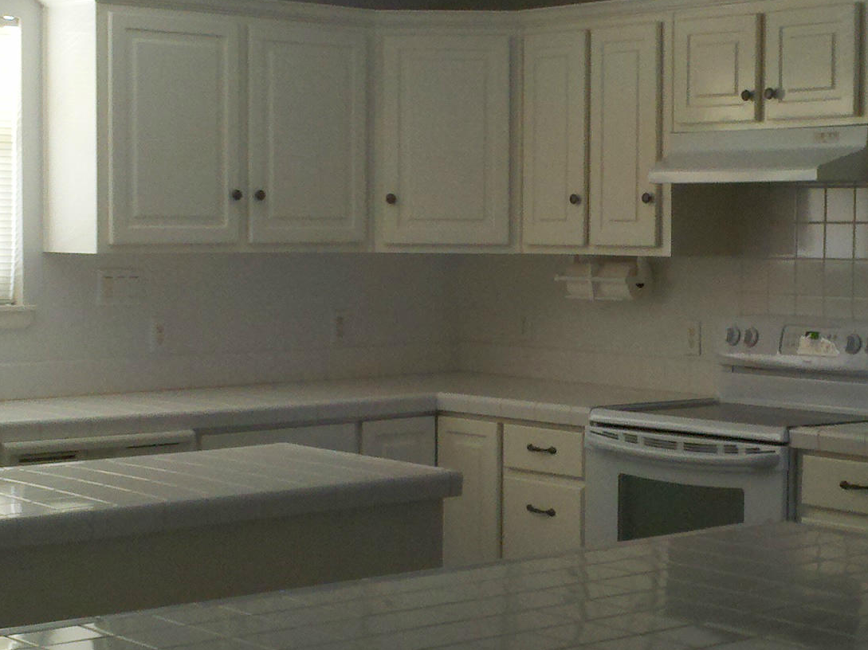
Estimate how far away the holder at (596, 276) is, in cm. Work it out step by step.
Edges: (555, 278), (650, 279)
Physical size ~ 32.6 cm
Apparent size = sqrt((650 - 555)**2 + (279 - 278)**2) = 95 px
Focal length ~ 1640 px
Distance from the camera = focal length * physical size / apparent size = 1640 * 32.6 / 95 = 562.8 cm
